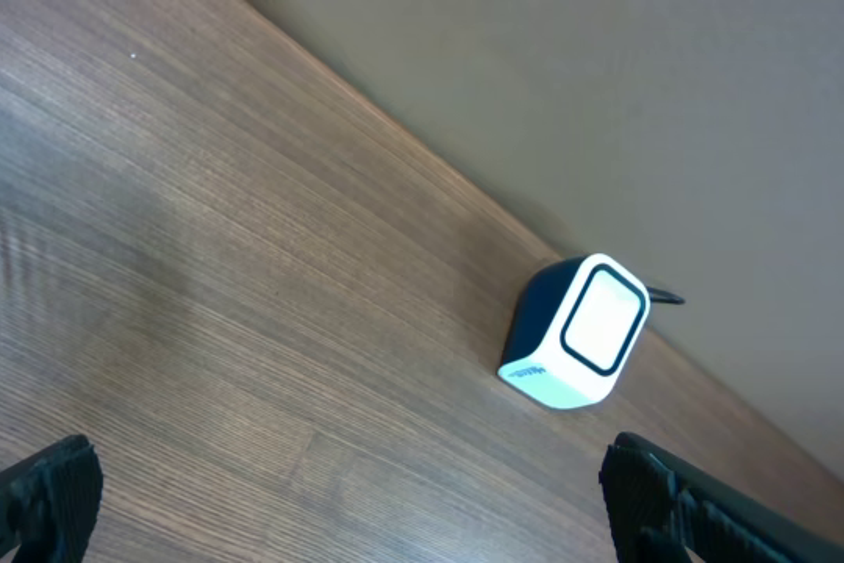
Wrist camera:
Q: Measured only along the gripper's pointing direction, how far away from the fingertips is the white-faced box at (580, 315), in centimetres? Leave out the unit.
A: 30.0
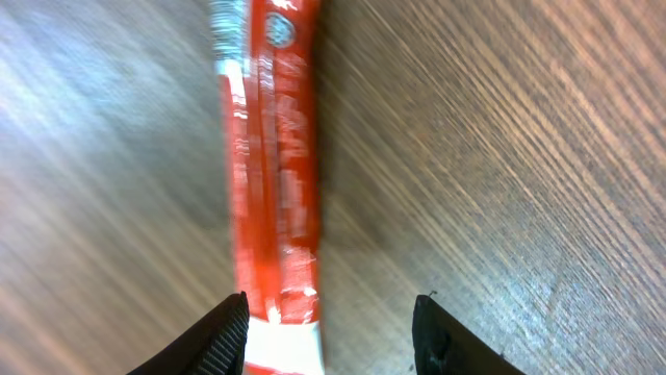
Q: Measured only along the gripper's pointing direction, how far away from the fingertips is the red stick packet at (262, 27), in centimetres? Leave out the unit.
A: 3.2
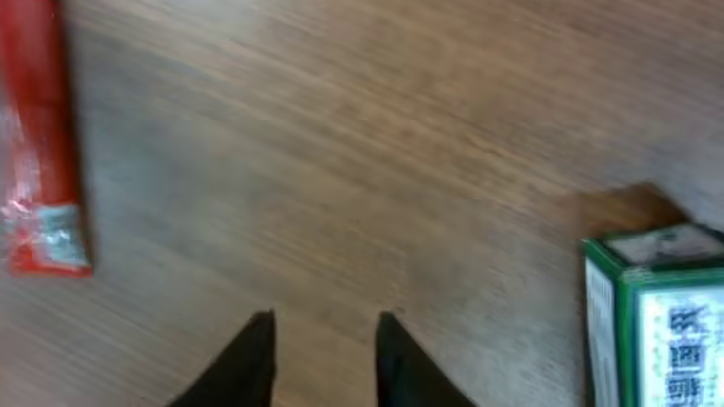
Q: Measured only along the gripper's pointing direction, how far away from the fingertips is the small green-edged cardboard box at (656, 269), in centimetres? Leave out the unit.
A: 1.2
